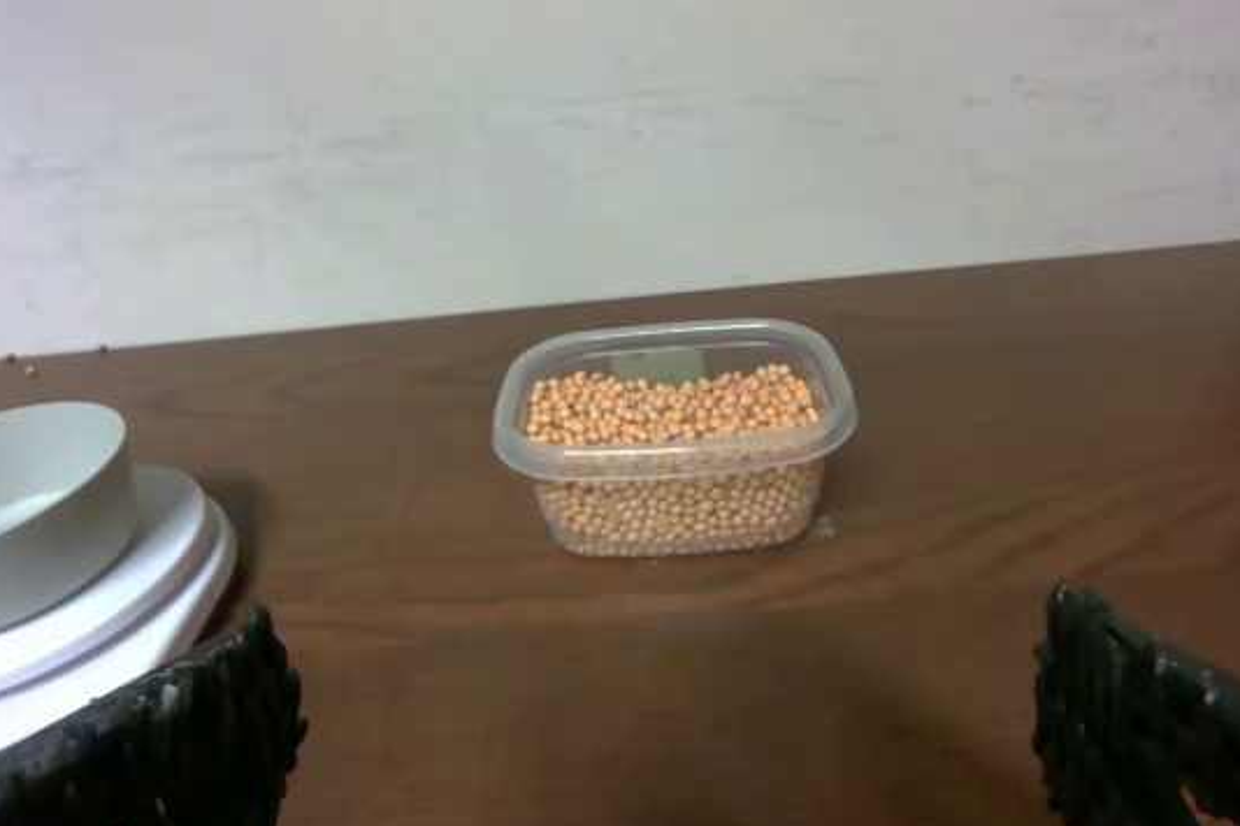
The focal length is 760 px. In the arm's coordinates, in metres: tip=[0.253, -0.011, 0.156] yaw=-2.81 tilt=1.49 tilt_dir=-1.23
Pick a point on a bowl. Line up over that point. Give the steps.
Bowl: pixel (24, 486)
Where the gripper would land: below the picture
Offset right in the picture: about -0.306 m
Offset up in the picture: about 0.220 m
Picture right, in the arm's axes = (cos(yaw), sin(yaw)) = (cos(-2.81), sin(-2.81)) = (-0.946, -0.326)
Picture up, in the arm's axes = (-sin(yaw), cos(yaw)) = (0.326, -0.946)
Move = offset right * picture right + offset up * picture up = -0.306 * (-0.946, -0.326) + 0.220 * (0.326, -0.946) = (0.361, -0.108) m
Goal = tip + move = (0.253, -0.011) + (0.361, -0.108) = (0.614, -0.119) m
Distance to move = sqrt(0.361^2 + (-0.108)^2) = 0.377 m
Lined up already (within 0.02 m)? 0.377 >= 0.02, so no
